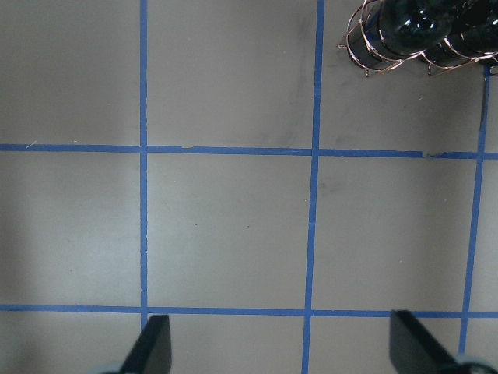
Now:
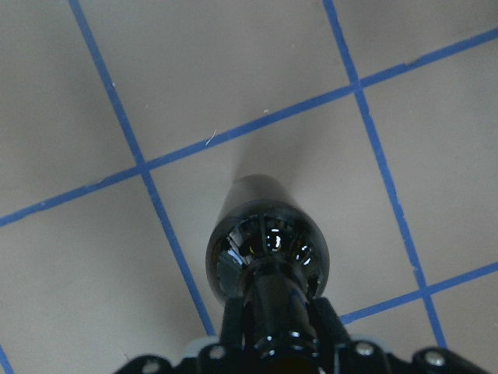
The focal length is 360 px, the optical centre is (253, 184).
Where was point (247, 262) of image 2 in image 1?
out of view
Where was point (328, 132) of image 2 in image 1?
[114, 173]
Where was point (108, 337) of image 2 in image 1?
out of view
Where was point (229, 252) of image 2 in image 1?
out of view
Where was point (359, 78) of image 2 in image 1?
[147, 144]
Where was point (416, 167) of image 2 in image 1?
[167, 220]
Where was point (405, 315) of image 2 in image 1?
[126, 321]
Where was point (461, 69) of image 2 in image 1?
[219, 166]
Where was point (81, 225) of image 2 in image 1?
out of view
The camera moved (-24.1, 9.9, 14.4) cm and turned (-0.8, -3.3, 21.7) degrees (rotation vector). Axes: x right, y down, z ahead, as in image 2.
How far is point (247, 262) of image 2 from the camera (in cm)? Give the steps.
Same point in image 1: out of view, so can't triangulate
Depth by eye ≈ 18.5 cm
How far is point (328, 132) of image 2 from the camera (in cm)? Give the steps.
Same point in image 1: (114, 173)
Lens distortion: small
Corrected for the turn = (114, 173) rotated by (0.8, 3.3, -21.7) degrees = (142, 216)
Shift in x = 142 - 328 = -186 px
Pixels from centre = 142 - 253 = -111 px
Depth = (focal length · move right - pixels from centre · move ahead) / shift = (360 · (-24.1) - (-111) · 14.4) / (-186) = (-8676 - (-1598.4)) / (-186) = -7077.6 / (-186) = 38.1 cm
